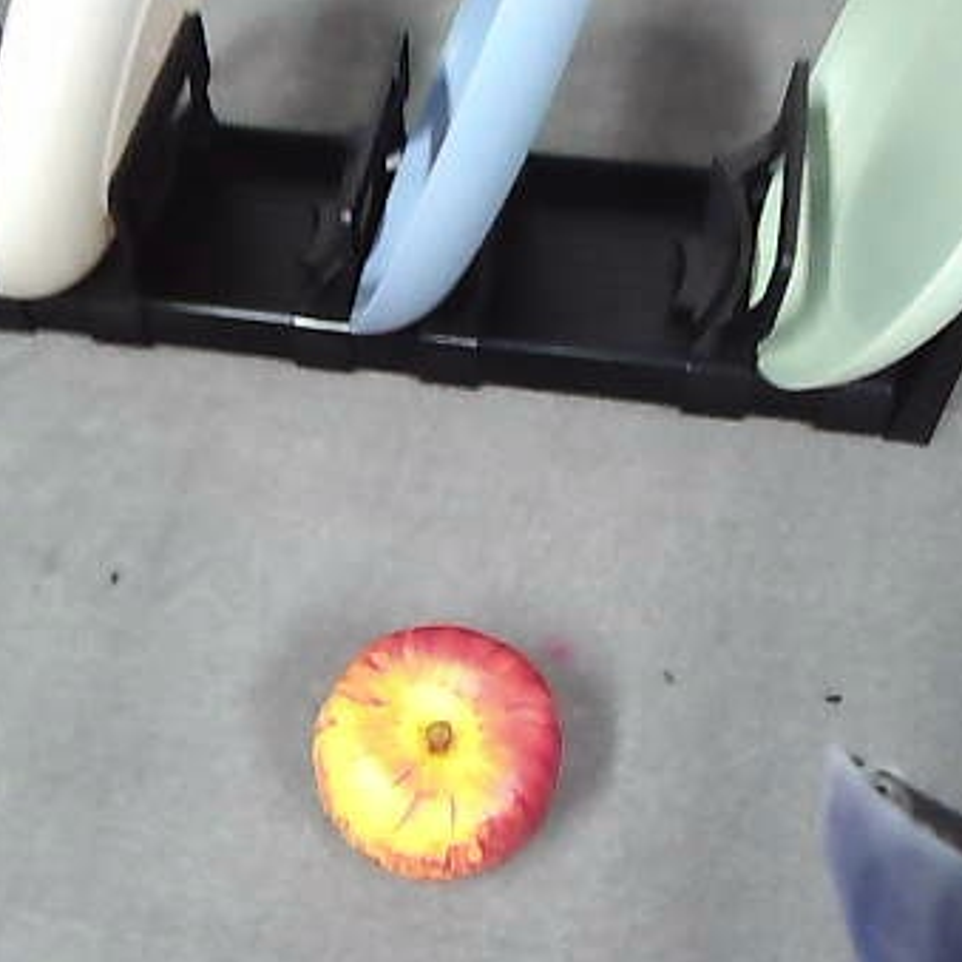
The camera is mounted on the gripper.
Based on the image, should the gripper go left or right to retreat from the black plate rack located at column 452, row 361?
left
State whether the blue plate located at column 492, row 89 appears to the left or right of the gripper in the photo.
right
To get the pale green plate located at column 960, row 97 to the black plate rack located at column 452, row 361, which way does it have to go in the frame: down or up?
down
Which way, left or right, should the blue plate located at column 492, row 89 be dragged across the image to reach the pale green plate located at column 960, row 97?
right
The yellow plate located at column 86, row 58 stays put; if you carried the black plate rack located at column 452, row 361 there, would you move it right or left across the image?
left
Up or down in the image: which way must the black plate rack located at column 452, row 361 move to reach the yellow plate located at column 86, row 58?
up
